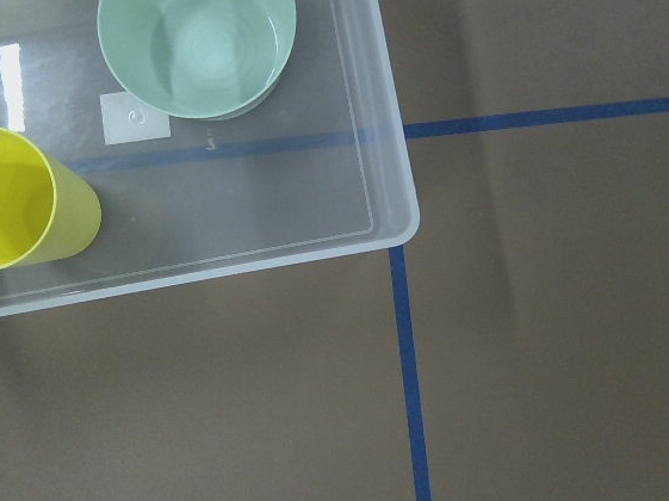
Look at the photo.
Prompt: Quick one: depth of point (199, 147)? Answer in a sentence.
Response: I'd say 378 millimetres.

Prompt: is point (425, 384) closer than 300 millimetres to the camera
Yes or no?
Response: no

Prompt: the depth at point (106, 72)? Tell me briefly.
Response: Maybe 382 millimetres.

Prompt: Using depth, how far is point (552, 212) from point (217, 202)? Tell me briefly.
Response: Best guess: 225 millimetres.

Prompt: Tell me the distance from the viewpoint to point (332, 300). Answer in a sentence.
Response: I'd estimate 371 millimetres.

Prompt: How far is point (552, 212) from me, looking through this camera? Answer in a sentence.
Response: Its depth is about 372 millimetres.

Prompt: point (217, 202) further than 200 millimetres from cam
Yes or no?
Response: yes

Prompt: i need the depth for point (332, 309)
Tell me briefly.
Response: Somewhere near 371 millimetres.

